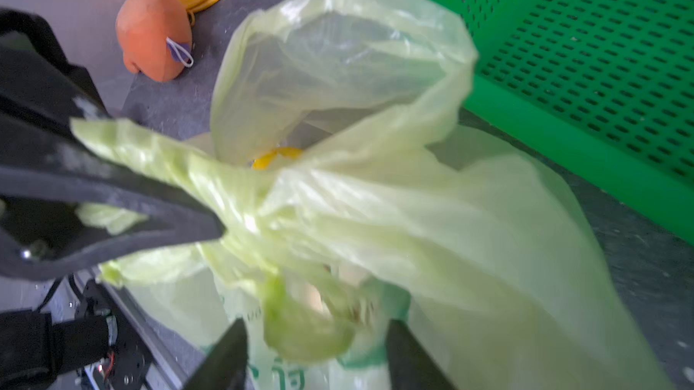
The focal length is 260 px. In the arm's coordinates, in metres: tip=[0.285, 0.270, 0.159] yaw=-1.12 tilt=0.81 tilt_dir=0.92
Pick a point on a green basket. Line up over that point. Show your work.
Green basket: pixel (586, 27)
Going straight down, the gripper lands at: (396, 286)
Gap right in the picture ≈ 0.152 m
Gap up in the picture ≈ 0.180 m
Picture right, in the arm's axes = (cos(yaw), sin(yaw)) = (cos(-1.12), sin(-1.12)) = (0.436, -0.900)
Picture up, in the arm's axes = (-sin(yaw), cos(yaw)) = (0.900, 0.436)
Move = gap right · picture right + gap up · picture up = 0.152 · (0.436, -0.900) + 0.180 · (0.900, 0.436) = (0.228, -0.058) m
Goal = tip + move = (0.285, 0.270) + (0.228, -0.058) = (0.513, 0.212) m
Length of the move = √(0.228² + (-0.058)²) = 0.235 m
Lined up already (within 0.02 m)? 0.235 ≥ 0.02, so no
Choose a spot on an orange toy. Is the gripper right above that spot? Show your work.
Orange toy: pixel (152, 23)
Going straight down, the gripper lands at: (396, 286)
Gap right in the picture ≈ -0.282 m
Gap up in the picture ≈ 0.300 m
Picture right, in the arm's axes = (cos(yaw), sin(yaw)) = (cos(-1.12), sin(-1.12)) = (0.436, -0.900)
Picture up, in the arm's axes = (-sin(yaw), cos(yaw)) = (0.900, 0.436)
Move = gap right · picture right + gap up · picture up = -0.282 · (0.436, -0.900) + 0.300 · (0.900, 0.436) = (0.147, 0.385) m
Goal = tip + move = (0.285, 0.270) + (0.147, 0.385) = (0.432, 0.655) m
Length of the move = √(0.147² + 0.385²) = 0.412 m
Lined up (within 0.02 m)? 0.412 ≥ 0.02, so no
